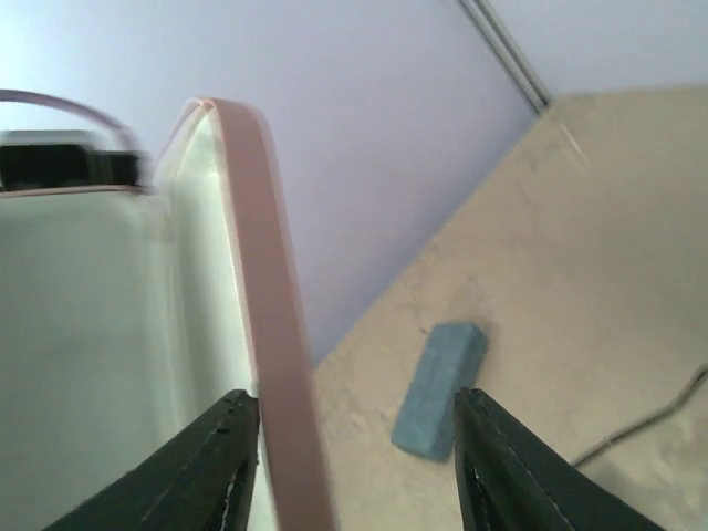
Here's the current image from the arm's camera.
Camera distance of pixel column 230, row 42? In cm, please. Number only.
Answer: 62.2
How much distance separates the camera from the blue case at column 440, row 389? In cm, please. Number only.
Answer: 48.8
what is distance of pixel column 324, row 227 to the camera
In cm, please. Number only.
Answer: 74.8
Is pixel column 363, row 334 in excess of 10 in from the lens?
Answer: Yes
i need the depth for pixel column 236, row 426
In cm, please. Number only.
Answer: 8.2
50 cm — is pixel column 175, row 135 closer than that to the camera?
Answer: No
